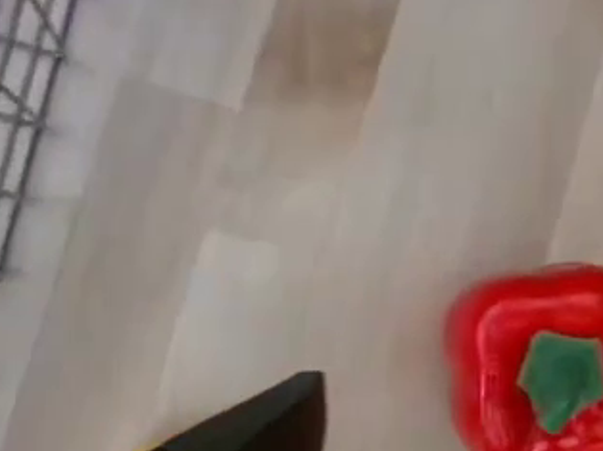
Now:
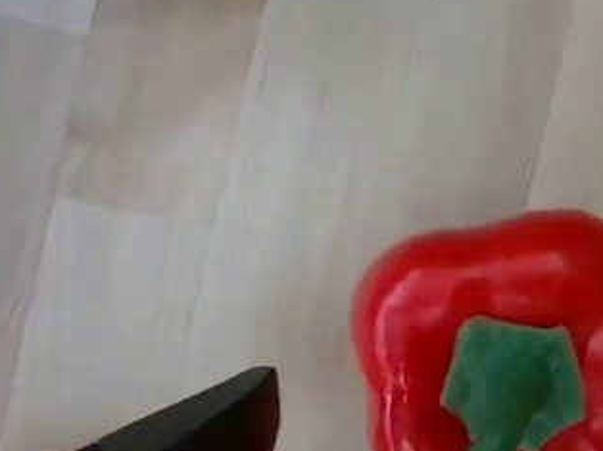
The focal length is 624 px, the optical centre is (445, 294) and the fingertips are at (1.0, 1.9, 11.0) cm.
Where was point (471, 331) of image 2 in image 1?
[539, 339]
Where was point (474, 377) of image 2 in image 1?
[540, 368]
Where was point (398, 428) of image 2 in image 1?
[489, 399]
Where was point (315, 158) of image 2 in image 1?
[400, 209]
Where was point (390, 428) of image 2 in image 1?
[483, 399]
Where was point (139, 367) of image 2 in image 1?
[262, 356]
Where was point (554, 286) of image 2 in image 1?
[592, 313]
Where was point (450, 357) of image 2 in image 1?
[524, 355]
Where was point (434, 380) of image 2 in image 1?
[514, 369]
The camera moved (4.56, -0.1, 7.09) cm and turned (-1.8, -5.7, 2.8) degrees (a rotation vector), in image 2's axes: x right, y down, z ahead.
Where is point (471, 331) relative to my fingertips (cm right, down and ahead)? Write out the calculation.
Match in image 1: (539, 339)
Lens distortion: small
Without the rotation = (539, 339) rotated by (1.8, 5.7, -2.8) degrees = (605, 314)
Parallax in x = 605 - 471 = 134 px
Pixels from centre = 605 - 445 = 160 px
Depth = (focal length * move right - pixels from centre * move ahead) / parallax = (624 * 4.56 - 160 * 7.09) / 134 = (2845.44 - 1134.4) / 134 = 1711.04 / 134 = 12.8 cm
Right of the camera = (x - centre x) * depth / focal length = (471 - 445) * 12.8 / 624 = 0.5 cm
Down from the camera = (y - centre y) * depth / focal length = (331 - 294) * 12.8 / 624 = 0.8 cm
Offset = (right, down, depth) - fingertips = (0.5, 0.8, 12.8) - (1.0, 1.9, 11.0) = (-0.5, -1.1, 1.8) cm
Is that point where the fingertips would close? no
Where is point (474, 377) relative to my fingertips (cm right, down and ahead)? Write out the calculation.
Match in image 1: (540, 368)
Lens distortion: small
Without the rotation = (540, 368) rotated by (1.8, 5.7, -2.8) degrees = (607, 343)
Parallax in x = 607 - 474 = 133 px
Pixels from centre = 607 - 445 = 162 px
Depth = (focal length * move right - pixels from centre * move ahead) / parallax = (624 * 4.56 - 162 * 7.09) / 133 = (2845.44 - 1148.58) / 133 = 1696.86 / 133 = 12.8 cm
Right of the camera = (x - centre x) * depth / focal length = (474 - 445) * 12.8 / 624 = 0.6 cm
Down from the camera = (y - centre y) * depth / focal length = (377 - 294) * 12.8 / 624 = 1.7 cm
Offset = (right, down, depth) - fingertips = (0.6, 1.7, 12.8) - (1.0, 1.9, 11.0) = (-0.4, -0.2, 1.8) cm
Is that point where the fingertips would close? no
